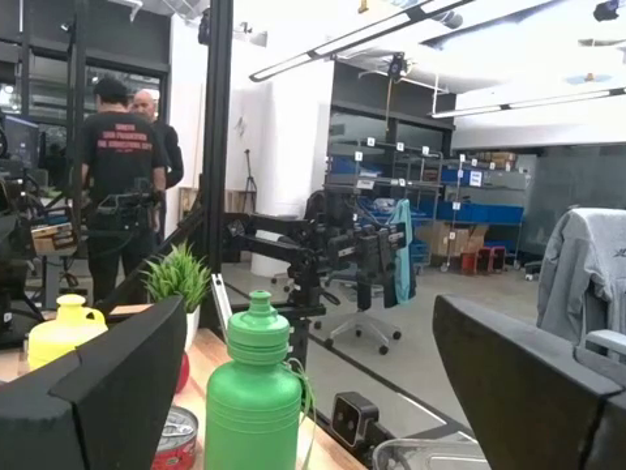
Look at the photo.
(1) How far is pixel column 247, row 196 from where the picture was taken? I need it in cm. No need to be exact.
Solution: 535cm
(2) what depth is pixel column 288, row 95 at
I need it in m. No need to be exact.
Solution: 4.80m
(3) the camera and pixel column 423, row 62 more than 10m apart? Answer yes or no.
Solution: No
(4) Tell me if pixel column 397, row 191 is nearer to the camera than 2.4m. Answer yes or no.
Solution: No
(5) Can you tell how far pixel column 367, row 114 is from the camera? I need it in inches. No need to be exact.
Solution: 215in
